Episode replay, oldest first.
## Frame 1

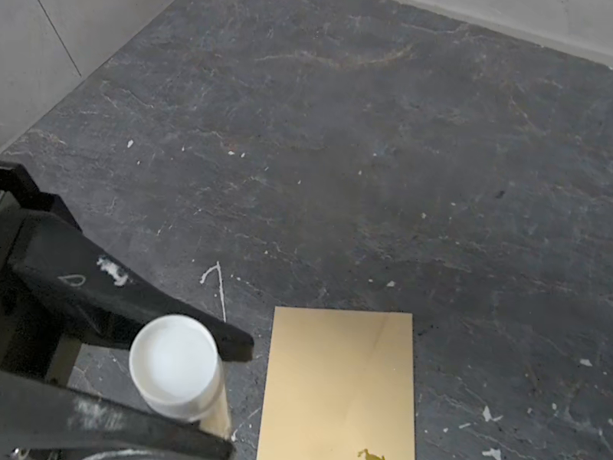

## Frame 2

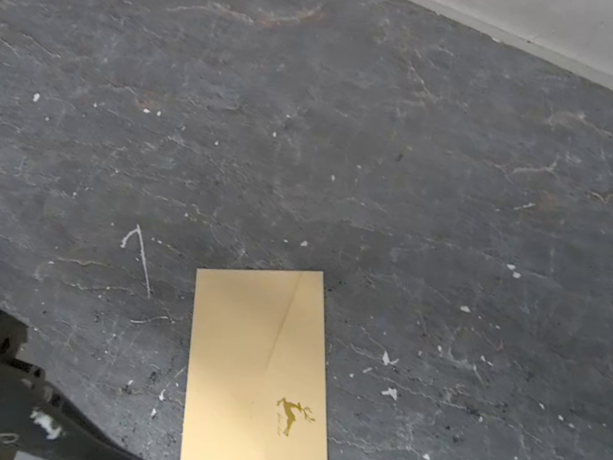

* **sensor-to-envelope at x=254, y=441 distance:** 390 mm.
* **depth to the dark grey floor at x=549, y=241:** 473 mm.
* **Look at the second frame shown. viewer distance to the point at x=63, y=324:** 420 mm.
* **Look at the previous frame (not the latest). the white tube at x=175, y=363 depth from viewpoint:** 135 mm.
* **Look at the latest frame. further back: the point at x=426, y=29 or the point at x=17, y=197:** The point at x=426, y=29.
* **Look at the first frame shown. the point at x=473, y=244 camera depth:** 453 mm.
